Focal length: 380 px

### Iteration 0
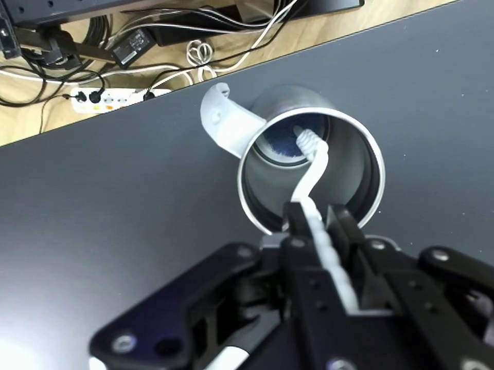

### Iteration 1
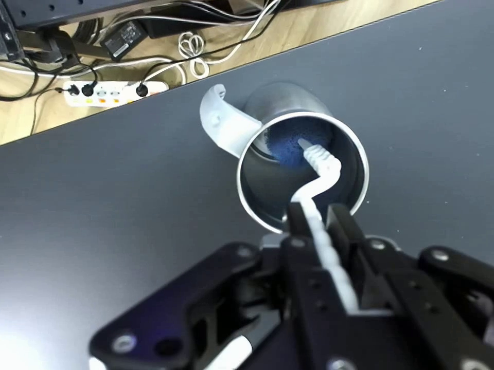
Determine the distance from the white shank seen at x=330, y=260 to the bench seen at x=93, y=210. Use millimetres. ~440 mm.
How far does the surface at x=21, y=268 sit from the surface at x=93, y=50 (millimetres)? ~327 mm.
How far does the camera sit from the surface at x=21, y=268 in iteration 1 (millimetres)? ~533 mm.
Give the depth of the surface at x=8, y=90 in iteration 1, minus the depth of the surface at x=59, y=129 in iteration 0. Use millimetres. 753 mm.
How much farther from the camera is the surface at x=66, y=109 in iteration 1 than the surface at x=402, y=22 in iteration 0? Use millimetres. 807 mm.
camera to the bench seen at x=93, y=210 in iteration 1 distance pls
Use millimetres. ~504 mm.
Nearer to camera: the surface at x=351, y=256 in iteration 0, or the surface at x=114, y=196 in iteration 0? The surface at x=351, y=256 in iteration 0.
